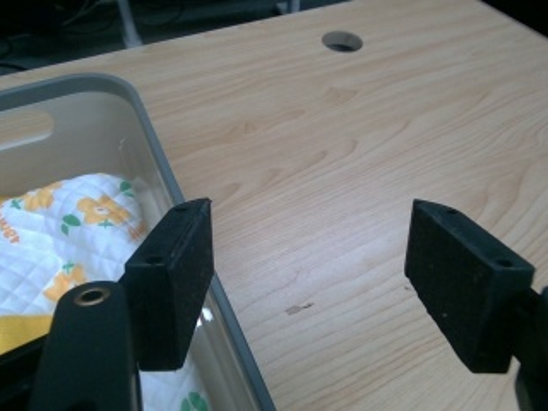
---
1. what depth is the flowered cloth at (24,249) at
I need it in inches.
Looks like 8.7 inches.
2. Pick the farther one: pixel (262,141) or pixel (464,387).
Pixel (262,141) is farther.
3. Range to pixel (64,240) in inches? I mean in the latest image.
I'd say 8.8 inches.
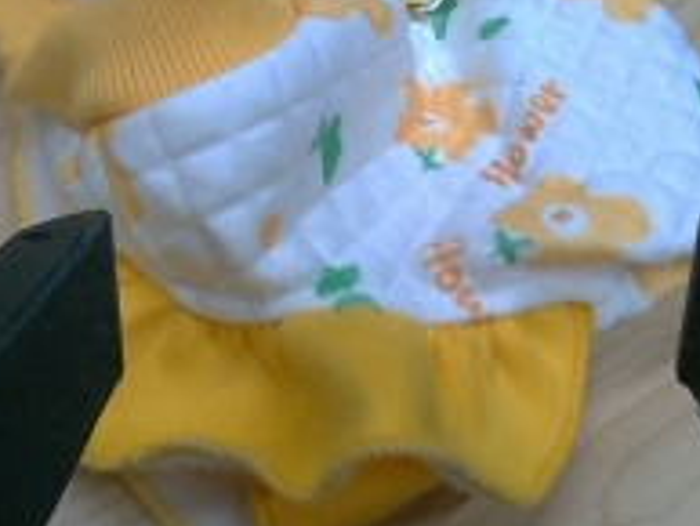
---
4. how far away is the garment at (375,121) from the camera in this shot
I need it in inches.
6.4 inches.
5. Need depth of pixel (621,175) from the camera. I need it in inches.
About 6.2 inches.
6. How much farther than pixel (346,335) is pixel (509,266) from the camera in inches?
It's 1.0 inches farther away.
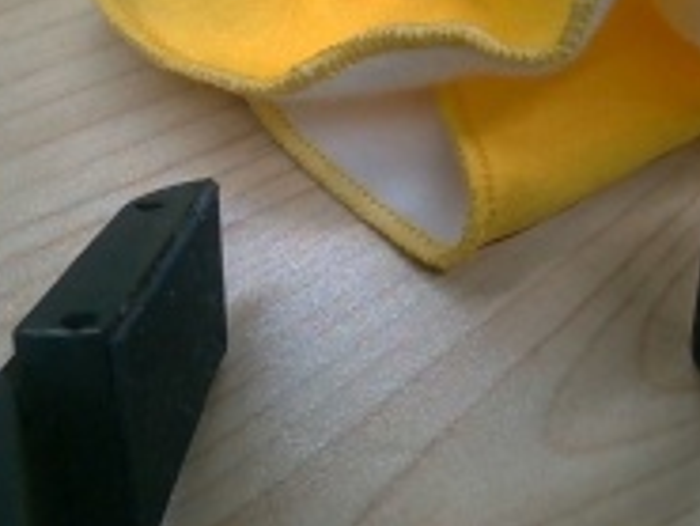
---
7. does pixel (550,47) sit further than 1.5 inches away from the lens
Yes
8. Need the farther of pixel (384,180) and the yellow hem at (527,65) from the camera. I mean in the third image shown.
Pixel (384,180) is the more distant one.
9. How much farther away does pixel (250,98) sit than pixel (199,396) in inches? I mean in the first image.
Pixel (250,98) is 7.6 inches farther back.
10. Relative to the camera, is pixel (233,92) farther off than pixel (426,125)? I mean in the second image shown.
No
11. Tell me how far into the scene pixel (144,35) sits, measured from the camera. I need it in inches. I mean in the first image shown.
Maybe 63.4 inches.
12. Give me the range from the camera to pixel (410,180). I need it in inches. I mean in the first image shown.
It's roughly 12.3 inches from the lens.
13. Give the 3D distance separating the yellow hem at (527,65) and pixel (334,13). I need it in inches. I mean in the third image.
About 1.5 inches, straight-line.
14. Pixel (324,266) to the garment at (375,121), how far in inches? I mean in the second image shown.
Roughly 1.5 inches.
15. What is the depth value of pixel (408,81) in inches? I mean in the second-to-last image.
7.0 inches, roughly.
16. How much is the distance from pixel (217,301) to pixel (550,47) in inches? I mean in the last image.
approx 1.8 inches
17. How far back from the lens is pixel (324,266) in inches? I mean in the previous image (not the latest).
That's 5.6 inches.
